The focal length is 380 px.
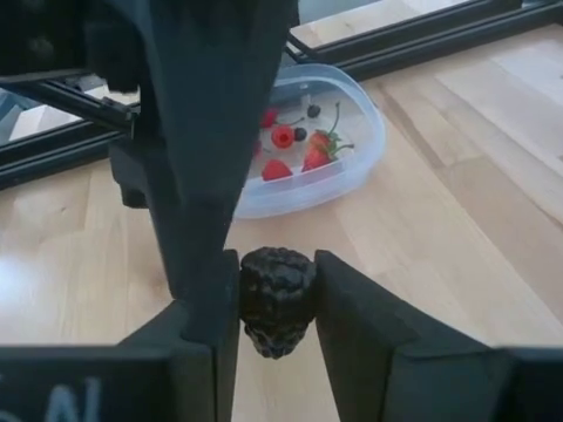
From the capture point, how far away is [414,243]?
0.30 m

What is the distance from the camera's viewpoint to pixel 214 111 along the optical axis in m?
0.09

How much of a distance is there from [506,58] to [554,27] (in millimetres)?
83

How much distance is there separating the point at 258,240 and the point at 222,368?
0.26 meters

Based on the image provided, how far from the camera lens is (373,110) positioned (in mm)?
352

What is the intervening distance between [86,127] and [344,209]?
1.127ft

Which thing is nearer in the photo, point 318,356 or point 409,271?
point 318,356

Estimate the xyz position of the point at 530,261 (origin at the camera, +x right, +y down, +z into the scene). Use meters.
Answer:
(0.174, 0.036, 0.280)

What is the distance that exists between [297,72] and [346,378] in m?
0.38

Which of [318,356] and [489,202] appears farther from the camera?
[489,202]

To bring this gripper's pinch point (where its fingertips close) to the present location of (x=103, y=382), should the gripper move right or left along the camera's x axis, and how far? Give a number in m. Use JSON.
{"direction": "left", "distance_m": 0.017}

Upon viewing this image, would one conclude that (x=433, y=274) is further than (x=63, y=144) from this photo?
No

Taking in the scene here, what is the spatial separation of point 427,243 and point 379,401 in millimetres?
255

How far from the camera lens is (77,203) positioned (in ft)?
1.31

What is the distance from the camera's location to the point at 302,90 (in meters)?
0.43

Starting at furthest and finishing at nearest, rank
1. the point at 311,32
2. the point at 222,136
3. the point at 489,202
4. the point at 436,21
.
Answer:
the point at 311,32, the point at 436,21, the point at 489,202, the point at 222,136

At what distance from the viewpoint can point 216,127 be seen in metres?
0.09

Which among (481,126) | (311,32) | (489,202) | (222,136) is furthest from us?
(311,32)

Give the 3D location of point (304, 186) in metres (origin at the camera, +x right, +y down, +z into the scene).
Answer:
(0.017, -0.019, 0.307)

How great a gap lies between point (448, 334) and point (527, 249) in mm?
268

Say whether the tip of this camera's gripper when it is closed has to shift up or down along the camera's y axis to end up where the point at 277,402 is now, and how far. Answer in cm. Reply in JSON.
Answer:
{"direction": "down", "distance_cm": 10.3}

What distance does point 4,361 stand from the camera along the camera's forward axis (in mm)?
32

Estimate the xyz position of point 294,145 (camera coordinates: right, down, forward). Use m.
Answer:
(0.013, -0.068, 0.402)

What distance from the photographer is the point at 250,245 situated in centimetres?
32.7

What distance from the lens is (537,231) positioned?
0.970 ft

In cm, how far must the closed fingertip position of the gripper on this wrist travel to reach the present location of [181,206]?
3.9

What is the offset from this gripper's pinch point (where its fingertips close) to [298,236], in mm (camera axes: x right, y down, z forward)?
(12, 3, 217)
